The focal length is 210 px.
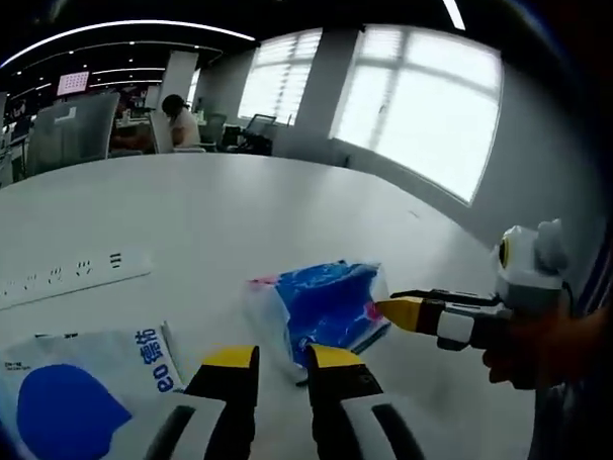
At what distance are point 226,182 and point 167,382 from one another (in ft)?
1.448

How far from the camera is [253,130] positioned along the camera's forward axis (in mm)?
2686

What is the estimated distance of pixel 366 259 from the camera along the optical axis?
0.334 meters

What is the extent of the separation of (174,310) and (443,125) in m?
2.233

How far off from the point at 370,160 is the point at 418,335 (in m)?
2.202

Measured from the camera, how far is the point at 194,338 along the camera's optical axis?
140mm

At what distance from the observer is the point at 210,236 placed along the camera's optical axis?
27.0 cm

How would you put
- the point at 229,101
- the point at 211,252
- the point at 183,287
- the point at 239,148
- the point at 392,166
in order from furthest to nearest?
the point at 229,101 > the point at 239,148 > the point at 392,166 > the point at 211,252 > the point at 183,287

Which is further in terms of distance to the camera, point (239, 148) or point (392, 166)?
point (239, 148)

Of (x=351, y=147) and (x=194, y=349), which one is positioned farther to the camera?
(x=351, y=147)

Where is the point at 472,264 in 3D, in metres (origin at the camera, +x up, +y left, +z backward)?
(-0.094, -0.520, -0.514)

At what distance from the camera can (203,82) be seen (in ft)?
14.614

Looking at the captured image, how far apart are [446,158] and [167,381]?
2.171m

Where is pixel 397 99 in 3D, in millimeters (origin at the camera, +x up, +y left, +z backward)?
(1377, -966, -1811)

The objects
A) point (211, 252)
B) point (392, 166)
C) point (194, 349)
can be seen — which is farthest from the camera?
point (392, 166)

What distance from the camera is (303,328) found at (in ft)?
0.496

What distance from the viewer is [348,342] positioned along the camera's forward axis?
159 mm

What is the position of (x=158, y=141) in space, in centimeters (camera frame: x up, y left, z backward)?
(60.3, 94.3, -106.8)

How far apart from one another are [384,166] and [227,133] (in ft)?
6.363

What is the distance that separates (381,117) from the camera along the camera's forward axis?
1.993 m

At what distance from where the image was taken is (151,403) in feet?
0.232

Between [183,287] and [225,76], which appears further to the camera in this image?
[225,76]

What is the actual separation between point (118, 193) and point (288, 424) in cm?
45.4
